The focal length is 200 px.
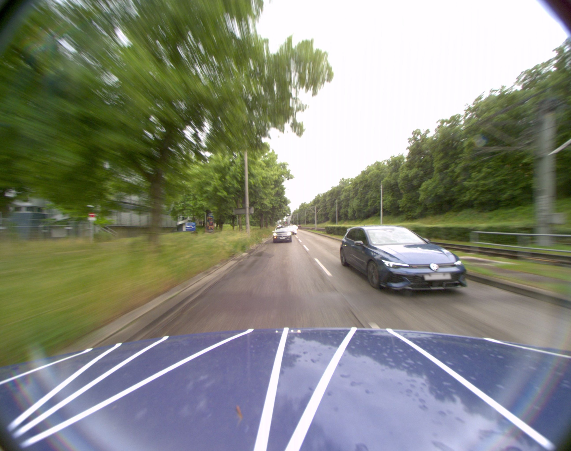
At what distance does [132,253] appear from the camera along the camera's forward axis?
18.4 feet

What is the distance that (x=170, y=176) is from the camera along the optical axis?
7.03 m

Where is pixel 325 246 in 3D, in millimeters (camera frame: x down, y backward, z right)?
(1251, -13733, 2627)

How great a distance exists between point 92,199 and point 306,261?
322 inches

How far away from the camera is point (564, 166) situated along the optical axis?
68.0 feet

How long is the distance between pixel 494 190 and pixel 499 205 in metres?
3.18

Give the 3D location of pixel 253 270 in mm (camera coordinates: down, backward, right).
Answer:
(1612, -7505, -1230)

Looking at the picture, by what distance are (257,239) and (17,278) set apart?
13289 mm

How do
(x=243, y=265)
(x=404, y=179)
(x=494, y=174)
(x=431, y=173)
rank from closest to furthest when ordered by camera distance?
(x=243, y=265)
(x=494, y=174)
(x=404, y=179)
(x=431, y=173)

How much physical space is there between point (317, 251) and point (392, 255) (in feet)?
21.0

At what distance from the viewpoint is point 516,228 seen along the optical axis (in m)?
10.2

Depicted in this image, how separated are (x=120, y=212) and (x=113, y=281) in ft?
19.7

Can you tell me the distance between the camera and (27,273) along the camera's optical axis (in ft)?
12.0

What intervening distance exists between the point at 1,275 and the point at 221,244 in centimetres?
545

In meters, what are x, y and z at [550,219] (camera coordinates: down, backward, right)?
(-0.40, -9.37, 12.31)

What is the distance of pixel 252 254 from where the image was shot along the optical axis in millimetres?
11605

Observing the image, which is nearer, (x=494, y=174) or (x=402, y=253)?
(x=402, y=253)

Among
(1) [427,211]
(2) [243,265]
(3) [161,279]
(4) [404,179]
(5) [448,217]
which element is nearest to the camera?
(3) [161,279]

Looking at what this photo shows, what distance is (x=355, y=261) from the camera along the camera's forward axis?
5922 millimetres

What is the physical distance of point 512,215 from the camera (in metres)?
23.9

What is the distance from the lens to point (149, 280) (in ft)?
12.9

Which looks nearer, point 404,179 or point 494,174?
point 494,174

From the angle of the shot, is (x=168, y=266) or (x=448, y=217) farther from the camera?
(x=448, y=217)
